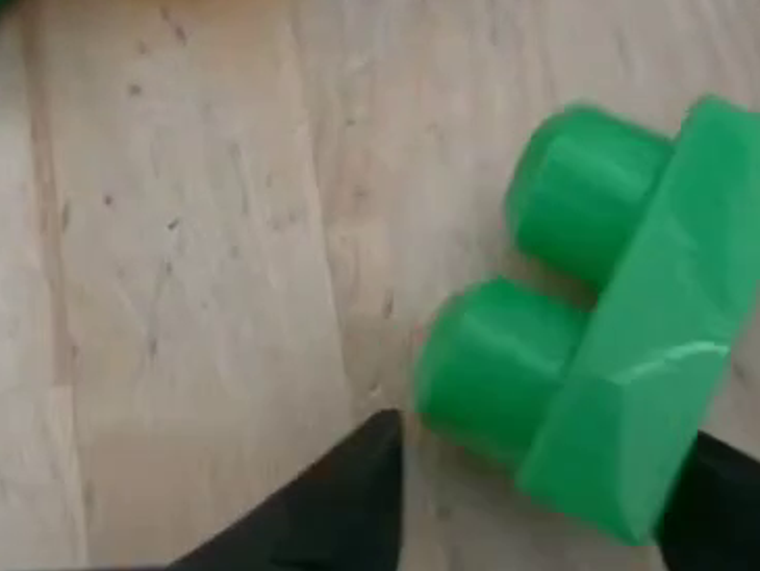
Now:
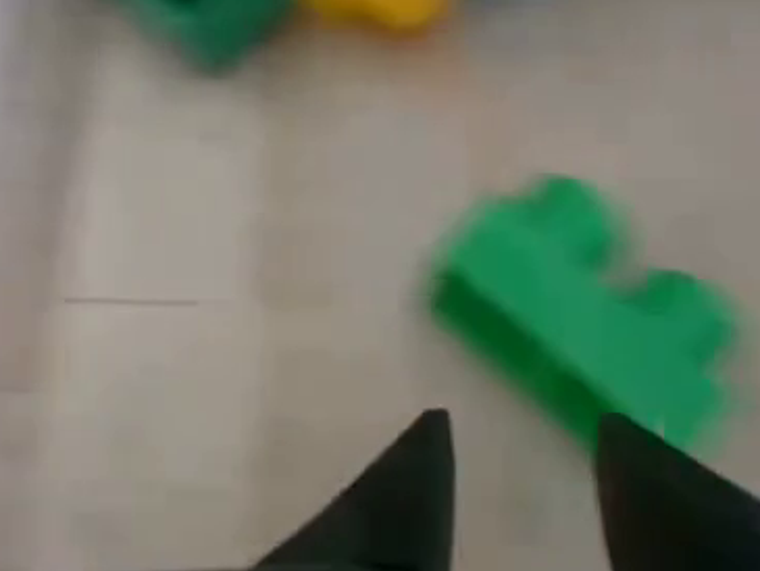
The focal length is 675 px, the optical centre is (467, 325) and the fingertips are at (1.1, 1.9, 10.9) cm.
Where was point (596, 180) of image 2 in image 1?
[495, 131]
